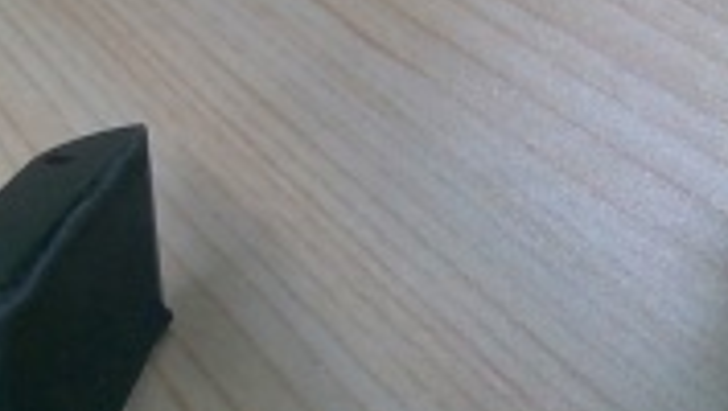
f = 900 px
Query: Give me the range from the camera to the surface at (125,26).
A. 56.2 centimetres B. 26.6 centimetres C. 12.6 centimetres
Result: C.
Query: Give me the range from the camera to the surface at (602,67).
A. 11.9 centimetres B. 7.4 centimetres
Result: A.
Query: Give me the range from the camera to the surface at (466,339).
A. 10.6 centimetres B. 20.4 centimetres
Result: A.
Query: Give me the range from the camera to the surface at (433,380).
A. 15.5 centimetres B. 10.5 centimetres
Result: B.
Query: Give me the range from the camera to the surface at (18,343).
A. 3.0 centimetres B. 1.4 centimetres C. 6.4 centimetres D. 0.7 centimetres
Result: C.
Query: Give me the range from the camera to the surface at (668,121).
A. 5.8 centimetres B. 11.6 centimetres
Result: B.
